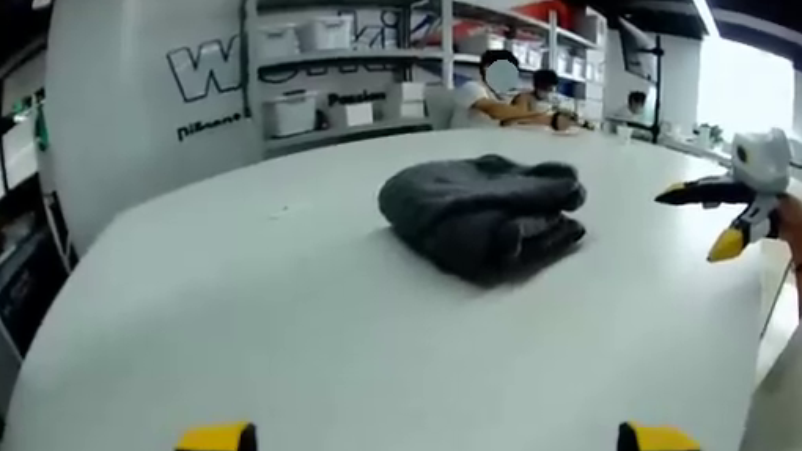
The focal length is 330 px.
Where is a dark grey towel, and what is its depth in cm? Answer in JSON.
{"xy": [483, 217], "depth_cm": 29.3}
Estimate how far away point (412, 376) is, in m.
0.207
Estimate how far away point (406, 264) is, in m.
0.331
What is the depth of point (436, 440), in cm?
16.5
